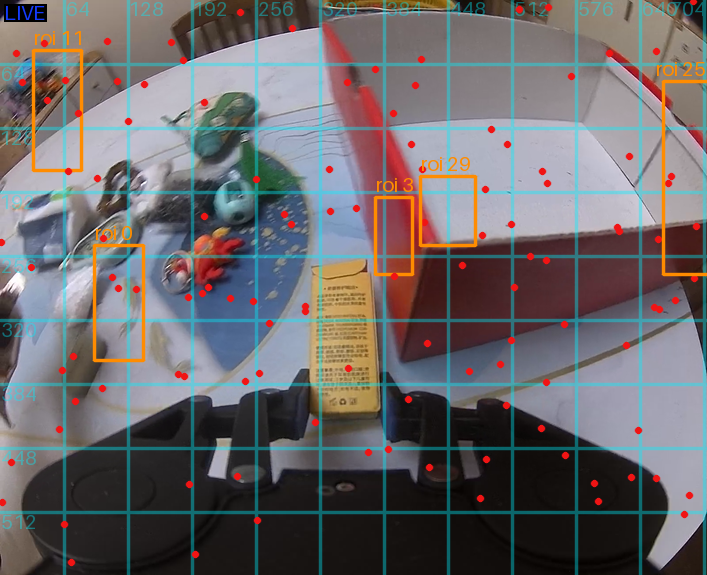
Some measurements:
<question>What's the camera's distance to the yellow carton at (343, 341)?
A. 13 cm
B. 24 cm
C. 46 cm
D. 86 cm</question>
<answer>A</answer>
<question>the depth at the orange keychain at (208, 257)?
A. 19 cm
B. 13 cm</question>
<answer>A</answer>
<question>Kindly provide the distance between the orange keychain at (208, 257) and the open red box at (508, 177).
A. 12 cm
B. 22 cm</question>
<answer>B</answer>
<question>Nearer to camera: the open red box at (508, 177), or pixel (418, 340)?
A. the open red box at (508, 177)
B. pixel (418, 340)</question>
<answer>B</answer>
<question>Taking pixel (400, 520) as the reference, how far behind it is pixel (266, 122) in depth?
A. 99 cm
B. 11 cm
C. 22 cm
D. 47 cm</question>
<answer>C</answer>
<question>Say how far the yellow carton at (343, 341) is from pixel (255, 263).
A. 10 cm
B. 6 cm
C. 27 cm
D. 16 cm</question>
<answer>A</answer>
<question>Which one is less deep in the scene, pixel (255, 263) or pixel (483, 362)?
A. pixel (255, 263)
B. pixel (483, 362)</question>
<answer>B</answer>
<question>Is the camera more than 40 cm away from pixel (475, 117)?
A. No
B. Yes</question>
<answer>A</answer>
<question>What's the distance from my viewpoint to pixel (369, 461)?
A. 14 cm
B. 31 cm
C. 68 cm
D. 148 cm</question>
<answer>A</answer>
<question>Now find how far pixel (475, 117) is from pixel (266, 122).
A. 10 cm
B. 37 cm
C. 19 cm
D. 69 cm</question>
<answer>C</answer>
